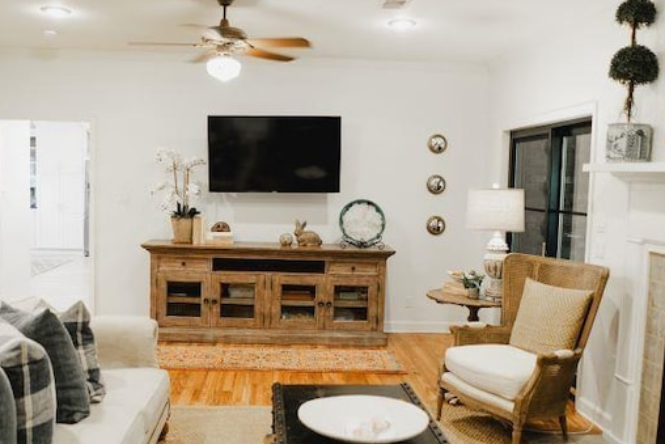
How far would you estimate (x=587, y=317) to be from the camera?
3.53 metres

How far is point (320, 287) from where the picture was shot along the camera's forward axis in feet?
18.0

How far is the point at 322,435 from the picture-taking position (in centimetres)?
241

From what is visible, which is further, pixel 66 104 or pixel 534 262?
pixel 66 104

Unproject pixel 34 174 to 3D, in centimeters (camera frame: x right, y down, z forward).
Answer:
(-520, -82, 1096)

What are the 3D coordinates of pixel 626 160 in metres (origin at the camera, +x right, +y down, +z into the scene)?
(1.55, -0.32, 3.43)

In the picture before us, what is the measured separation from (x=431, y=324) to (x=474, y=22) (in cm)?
290

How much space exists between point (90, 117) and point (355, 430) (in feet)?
14.6

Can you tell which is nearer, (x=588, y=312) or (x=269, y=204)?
(x=588, y=312)

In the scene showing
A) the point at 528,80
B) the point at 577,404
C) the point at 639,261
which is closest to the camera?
the point at 639,261

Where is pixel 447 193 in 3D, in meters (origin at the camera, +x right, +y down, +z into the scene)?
(1.09, -0.27, 6.11)

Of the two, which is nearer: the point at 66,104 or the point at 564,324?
the point at 564,324

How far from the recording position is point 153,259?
5413mm

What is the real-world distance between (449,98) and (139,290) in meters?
3.44

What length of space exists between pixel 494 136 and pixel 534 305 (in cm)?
247

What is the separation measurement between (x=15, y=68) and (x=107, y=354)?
3698 mm

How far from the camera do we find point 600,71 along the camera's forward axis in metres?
4.00

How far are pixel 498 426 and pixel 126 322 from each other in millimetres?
2238

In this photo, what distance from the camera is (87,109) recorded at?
5.79 metres

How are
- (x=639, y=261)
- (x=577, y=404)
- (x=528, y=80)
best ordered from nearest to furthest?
(x=639, y=261) → (x=577, y=404) → (x=528, y=80)

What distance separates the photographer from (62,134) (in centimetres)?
1090

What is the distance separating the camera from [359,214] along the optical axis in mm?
5943

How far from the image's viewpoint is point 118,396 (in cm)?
280
